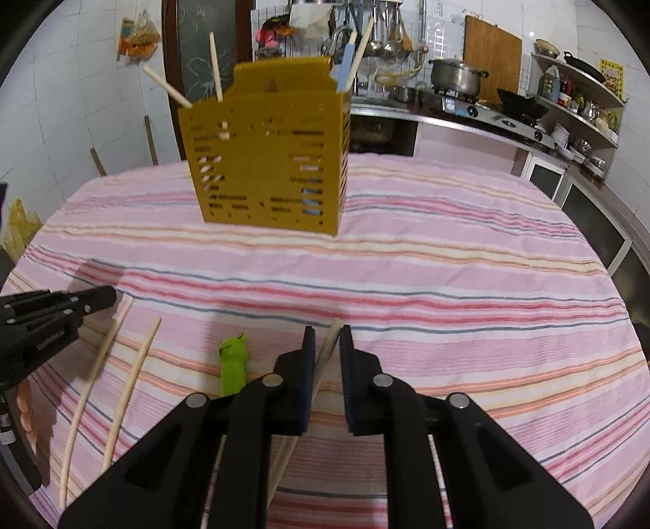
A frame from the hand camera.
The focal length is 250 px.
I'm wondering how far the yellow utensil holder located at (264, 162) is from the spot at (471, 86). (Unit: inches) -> 44.8
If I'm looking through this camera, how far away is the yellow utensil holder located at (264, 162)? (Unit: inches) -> 7.7
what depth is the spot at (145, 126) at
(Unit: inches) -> 48.2
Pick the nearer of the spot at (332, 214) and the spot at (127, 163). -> spot at (332, 214)
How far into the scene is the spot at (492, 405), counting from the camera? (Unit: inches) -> 4.4
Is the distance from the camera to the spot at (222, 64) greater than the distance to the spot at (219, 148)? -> Yep
